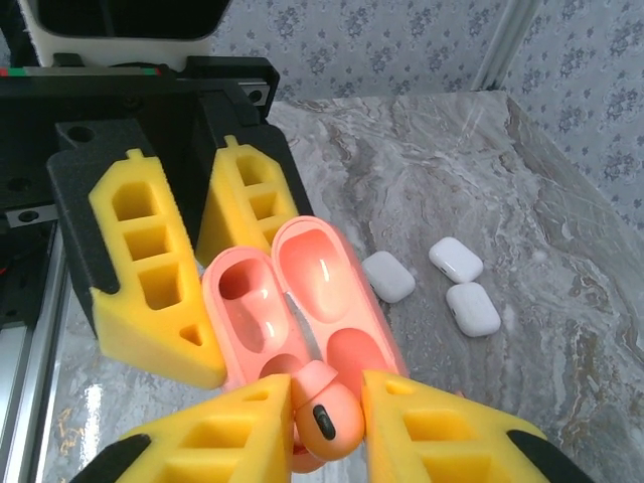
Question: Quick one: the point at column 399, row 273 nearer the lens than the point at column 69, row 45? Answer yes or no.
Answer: no

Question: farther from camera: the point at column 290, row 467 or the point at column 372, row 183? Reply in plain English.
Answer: Depth comparison of the point at column 290, row 467 and the point at column 372, row 183: the farther is the point at column 372, row 183.

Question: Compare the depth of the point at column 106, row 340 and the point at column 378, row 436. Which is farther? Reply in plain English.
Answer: Ranking the point at column 106, row 340 and the point at column 378, row 436 by depth, the farther comes out as the point at column 106, row 340.

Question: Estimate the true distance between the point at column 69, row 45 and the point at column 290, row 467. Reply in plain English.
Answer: Between the point at column 69, row 45 and the point at column 290, row 467, the distance is 13.2 cm.

